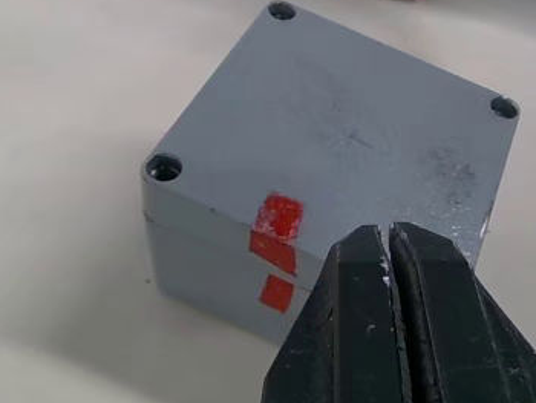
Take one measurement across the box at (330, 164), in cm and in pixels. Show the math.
Physical size: about 8.7 cm
Opposite edges: (257, 333), (382, 45)
Size in the image = sqrt((382 - 257)^2 + (333 - 45)^2) = 314 px
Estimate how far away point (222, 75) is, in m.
0.15
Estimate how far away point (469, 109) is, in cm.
16.4
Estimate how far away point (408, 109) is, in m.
0.16
